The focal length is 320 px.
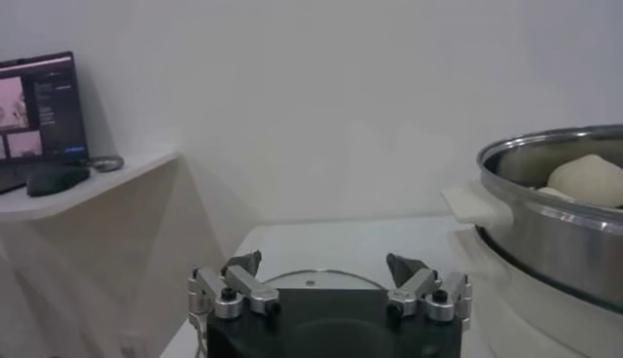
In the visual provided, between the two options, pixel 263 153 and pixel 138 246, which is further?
pixel 138 246

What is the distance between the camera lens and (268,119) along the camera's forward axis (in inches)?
28.82

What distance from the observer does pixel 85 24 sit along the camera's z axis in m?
0.759

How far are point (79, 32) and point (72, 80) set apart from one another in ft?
0.383

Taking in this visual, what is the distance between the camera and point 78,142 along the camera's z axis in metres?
0.784

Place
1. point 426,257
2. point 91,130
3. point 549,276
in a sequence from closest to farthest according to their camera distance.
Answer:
point 549,276
point 426,257
point 91,130

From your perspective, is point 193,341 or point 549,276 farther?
point 193,341

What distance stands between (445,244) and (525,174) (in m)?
0.235

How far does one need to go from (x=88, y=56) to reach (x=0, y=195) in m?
0.386

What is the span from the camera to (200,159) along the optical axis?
796 millimetres

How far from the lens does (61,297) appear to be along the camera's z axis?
104.7cm

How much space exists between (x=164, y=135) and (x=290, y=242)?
42.1cm

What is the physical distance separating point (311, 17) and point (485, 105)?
0.398 meters

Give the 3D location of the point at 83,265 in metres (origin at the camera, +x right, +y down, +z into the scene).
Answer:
(-0.713, 0.262, 0.983)

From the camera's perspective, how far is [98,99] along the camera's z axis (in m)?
0.806

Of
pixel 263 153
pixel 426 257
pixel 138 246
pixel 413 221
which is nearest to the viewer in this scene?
pixel 426 257

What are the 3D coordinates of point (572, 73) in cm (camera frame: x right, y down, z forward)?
(49.4, -20.3, 60.3)

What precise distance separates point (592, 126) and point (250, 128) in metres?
0.607

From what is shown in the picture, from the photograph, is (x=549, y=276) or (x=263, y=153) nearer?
(x=549, y=276)

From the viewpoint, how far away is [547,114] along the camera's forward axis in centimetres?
62.9

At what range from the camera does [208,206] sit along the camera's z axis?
82.9cm

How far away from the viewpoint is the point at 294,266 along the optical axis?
0.600 meters

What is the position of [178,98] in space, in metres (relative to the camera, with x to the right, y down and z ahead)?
(-0.322, -0.195, 0.763)
